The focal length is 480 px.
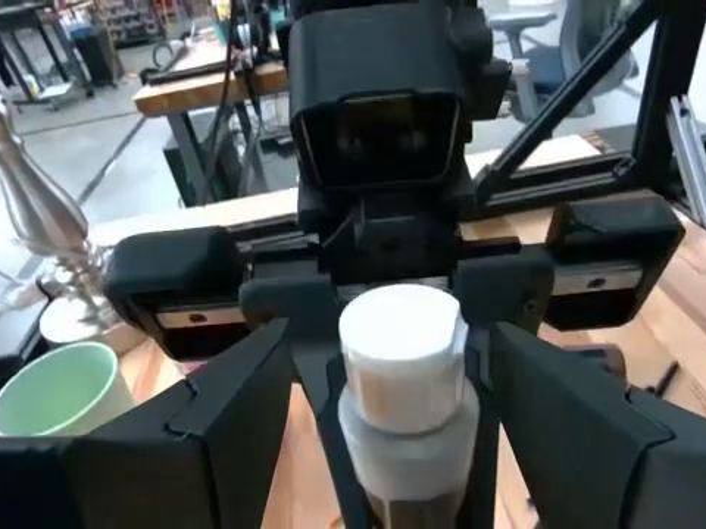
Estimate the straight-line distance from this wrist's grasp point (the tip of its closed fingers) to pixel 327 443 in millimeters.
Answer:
38

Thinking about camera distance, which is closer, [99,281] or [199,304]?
[199,304]

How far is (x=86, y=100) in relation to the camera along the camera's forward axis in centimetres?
477.3

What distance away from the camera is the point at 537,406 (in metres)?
0.085

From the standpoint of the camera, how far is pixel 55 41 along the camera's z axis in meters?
4.719

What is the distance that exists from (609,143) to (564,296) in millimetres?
601

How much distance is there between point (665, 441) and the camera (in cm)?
5.8

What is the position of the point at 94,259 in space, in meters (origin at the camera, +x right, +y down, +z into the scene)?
(-0.273, -0.005, 0.501)

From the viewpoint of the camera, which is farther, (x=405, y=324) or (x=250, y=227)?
(x=250, y=227)

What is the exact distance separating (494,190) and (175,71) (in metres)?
1.341

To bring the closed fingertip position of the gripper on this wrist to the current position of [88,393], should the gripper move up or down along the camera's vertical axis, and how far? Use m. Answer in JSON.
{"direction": "down", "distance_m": 0.078}

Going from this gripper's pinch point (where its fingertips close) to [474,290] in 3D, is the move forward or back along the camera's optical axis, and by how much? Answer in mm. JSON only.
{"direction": "forward", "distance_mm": 32}

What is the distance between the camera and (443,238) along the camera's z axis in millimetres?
161

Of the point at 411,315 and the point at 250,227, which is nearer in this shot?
the point at 411,315

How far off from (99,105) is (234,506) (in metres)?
5.350

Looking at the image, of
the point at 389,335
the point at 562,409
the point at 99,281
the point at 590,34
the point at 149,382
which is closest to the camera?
the point at 562,409

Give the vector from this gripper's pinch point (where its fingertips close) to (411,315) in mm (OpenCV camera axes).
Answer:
(3, -9, -6)

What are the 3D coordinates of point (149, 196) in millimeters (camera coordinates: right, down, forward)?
(-1244, -417, 2904)

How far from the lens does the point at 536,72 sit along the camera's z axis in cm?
179.9

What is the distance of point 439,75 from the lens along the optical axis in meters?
0.125

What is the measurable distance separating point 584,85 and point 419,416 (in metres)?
0.523

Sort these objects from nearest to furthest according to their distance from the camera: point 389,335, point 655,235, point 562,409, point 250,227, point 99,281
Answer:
1. point 562,409
2. point 389,335
3. point 655,235
4. point 99,281
5. point 250,227

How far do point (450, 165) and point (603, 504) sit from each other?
0.108m

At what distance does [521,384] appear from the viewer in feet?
0.297

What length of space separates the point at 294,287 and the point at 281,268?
1.5 cm

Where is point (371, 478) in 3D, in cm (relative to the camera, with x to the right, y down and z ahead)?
(0.4, 4.9, 10.8)

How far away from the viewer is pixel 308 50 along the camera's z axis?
134mm
